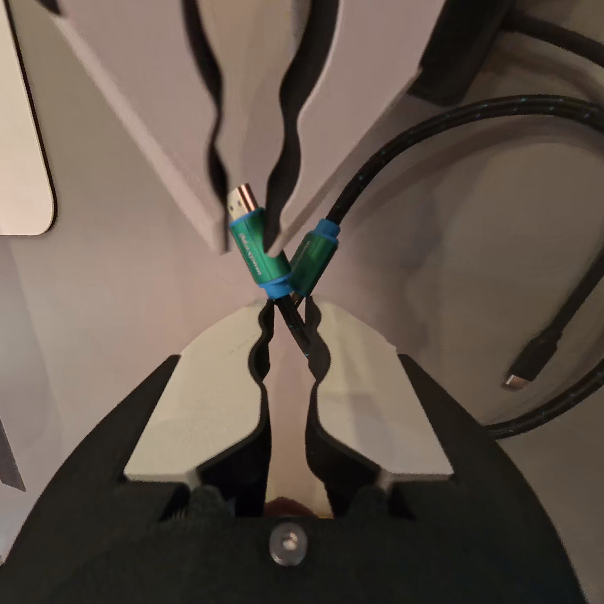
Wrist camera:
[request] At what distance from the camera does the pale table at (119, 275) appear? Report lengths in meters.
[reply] 0.235 meters.
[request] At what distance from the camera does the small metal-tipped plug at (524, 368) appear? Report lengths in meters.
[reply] 0.161 meters.
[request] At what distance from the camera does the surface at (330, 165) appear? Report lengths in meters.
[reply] 0.078 meters.
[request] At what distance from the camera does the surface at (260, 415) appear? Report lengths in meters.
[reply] 0.072 meters.
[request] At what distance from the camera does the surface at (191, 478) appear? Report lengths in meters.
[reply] 0.059 meters.
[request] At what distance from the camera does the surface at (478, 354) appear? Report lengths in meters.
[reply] 0.173 meters.
